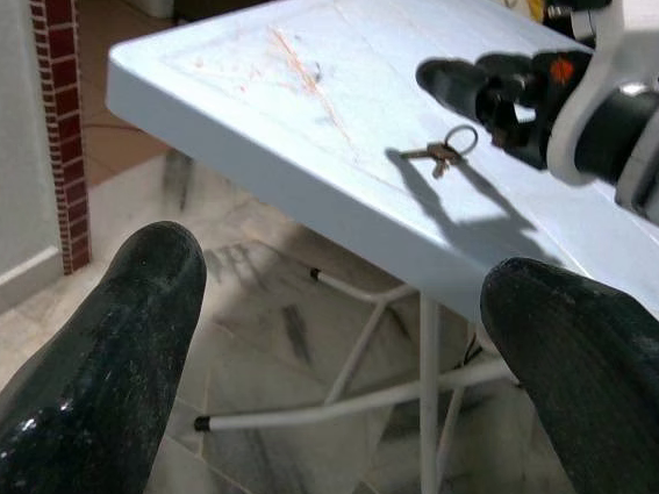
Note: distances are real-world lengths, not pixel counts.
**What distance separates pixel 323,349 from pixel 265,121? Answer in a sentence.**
The estimated distance from pixel 265,121 to pixel 323,349 is 81.1 cm.

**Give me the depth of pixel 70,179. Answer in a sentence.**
Pixel 70,179 has a depth from the camera of 86.7 cm.

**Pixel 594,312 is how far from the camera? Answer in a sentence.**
Pixel 594,312 is at a depth of 7.4 cm.

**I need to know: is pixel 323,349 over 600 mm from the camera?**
Yes.

